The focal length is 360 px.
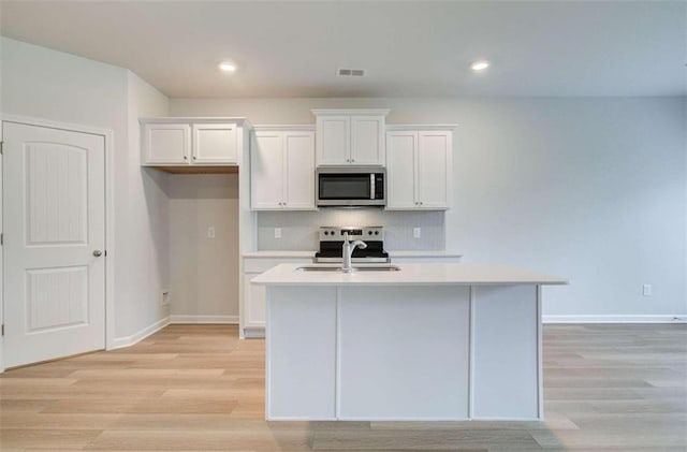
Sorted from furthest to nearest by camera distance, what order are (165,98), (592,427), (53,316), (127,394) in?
(165,98), (53,316), (127,394), (592,427)

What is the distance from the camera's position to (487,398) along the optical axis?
2104 mm

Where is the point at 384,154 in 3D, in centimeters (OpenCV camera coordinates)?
(44, -76, 383)

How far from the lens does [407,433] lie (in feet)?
6.55

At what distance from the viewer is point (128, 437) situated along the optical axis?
6.45ft

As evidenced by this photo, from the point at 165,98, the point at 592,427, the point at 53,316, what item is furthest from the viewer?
the point at 165,98

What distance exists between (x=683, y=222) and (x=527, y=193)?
6.04 ft

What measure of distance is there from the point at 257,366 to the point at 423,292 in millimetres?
1625

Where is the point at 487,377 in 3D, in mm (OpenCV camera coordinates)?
(839, 880, 2100)

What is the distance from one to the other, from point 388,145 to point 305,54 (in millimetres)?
1276

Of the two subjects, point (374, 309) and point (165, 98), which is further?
point (165, 98)

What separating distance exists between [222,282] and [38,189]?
1.93 metres

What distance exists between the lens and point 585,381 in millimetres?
2648

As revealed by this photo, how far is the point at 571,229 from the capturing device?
4.21 meters

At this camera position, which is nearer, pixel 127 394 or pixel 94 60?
pixel 127 394

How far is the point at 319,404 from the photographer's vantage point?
2.09m

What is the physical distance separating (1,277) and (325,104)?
3.37m

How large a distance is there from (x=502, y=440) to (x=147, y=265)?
137 inches

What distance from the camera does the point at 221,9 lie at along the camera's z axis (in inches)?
97.0

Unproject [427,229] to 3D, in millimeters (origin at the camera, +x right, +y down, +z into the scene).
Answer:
(977, 37, 4188)

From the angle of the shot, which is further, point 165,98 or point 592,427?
point 165,98

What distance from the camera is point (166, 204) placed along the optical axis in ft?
13.7

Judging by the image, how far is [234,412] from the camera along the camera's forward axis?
2.20 metres
